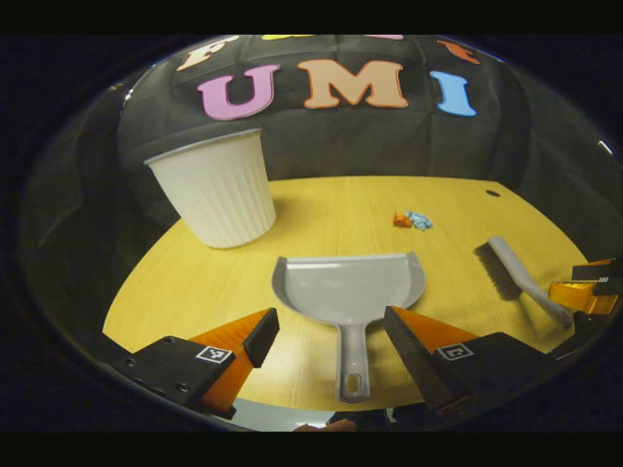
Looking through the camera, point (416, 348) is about 0.079m away.
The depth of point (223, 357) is 0.068m.
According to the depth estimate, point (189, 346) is 0.073m from the camera.
